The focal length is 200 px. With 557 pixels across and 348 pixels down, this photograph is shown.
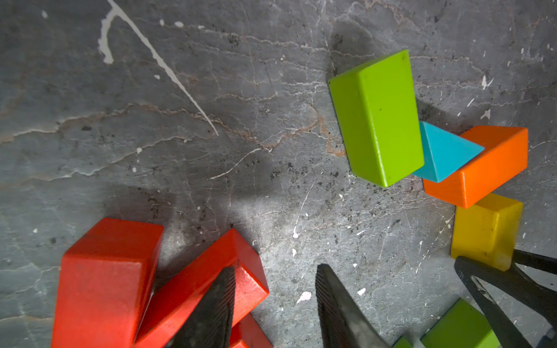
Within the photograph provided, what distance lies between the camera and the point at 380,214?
15.5 cm

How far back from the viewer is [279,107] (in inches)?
4.49

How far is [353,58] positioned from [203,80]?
88 millimetres

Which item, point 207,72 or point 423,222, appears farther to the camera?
point 423,222

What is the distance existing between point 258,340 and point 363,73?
0.159m

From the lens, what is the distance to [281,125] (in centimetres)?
11.7

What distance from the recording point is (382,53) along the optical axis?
124 mm

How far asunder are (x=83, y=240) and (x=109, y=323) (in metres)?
0.035

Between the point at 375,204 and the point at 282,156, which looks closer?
the point at 282,156

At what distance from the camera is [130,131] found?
0.096 m

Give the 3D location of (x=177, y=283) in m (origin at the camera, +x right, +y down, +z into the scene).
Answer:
(-0.055, 0.056, 0.111)

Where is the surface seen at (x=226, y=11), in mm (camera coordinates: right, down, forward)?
(-25, -75, 95)

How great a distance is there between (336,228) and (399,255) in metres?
0.072

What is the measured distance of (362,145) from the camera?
0.369ft

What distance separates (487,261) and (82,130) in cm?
28.1

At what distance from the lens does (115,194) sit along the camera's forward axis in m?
0.101

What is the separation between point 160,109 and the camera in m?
0.098

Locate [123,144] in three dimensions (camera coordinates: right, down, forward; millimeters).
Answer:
(-76, -14, 97)

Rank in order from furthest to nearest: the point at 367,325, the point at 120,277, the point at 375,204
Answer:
the point at 375,204
the point at 120,277
the point at 367,325

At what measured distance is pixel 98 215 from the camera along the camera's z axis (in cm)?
10.1

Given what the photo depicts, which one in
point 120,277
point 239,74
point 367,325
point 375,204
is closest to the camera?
point 367,325

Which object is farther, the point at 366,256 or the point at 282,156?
the point at 366,256

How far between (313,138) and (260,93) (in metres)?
0.041
